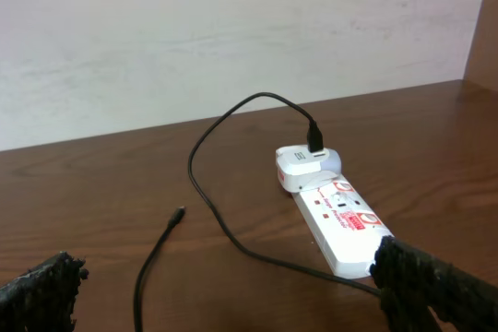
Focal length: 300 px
Which way must you shift to be aligned with the charger plug located at (306, 166): left or right? Tell me briefly. Right, judging by the image.
From this vantage point, how far off is the charger plug located at (306, 166)? Tell me briefly. Estimated at 329 mm.
